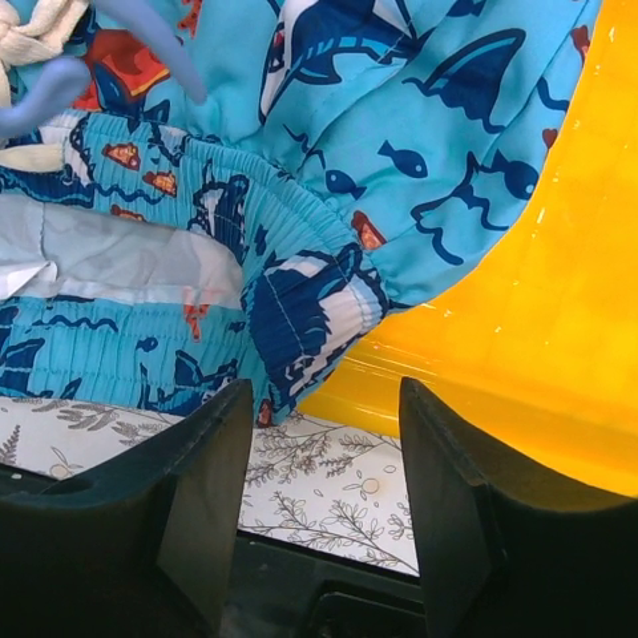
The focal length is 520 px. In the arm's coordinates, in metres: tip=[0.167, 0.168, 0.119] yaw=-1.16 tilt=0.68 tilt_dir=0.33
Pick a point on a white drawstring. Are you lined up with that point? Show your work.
White drawstring: pixel (0, 43)
Going straight down, the gripper lands at: (325, 391)
Error right in the image ≈ -0.115 m
Error up in the image ≈ 0.112 m
Image right, in the arm's axes = (cos(yaw), sin(yaw)) = (cos(-1.16), sin(-1.16)) = (0.399, -0.917)
Image up, in the arm's axes = (-sin(yaw), cos(yaw)) = (0.917, 0.399)
Move = error right * image right + error up * image up = -0.115 * (0.399, -0.917) + 0.112 * (0.917, 0.399) = (0.057, 0.150) m
Target = tip + move = (0.167, 0.168) + (0.057, 0.150) = (0.224, 0.318) m
Distance to move = sqrt(0.057^2 + 0.150^2) = 0.160 m
Lined up (within 0.02 m)? 0.160 >= 0.02, so no
